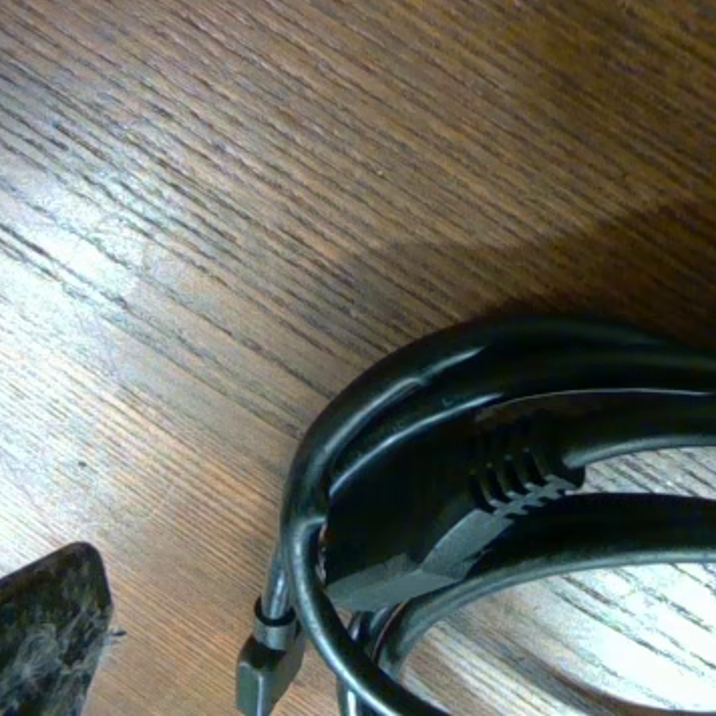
* **lateral correction for the small plug seen at (268, 662) (mm; use signs: + is right):** -31
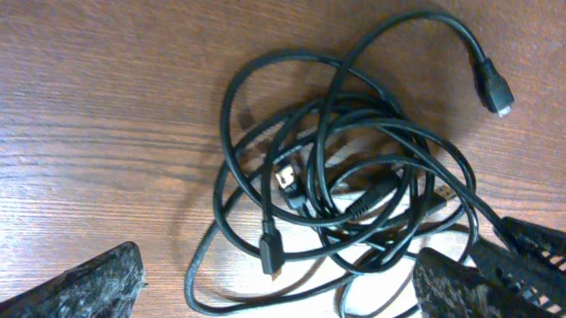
* **lateral correction for the small plug seen at (493, 89) (mm; use signs: + is right):** 143
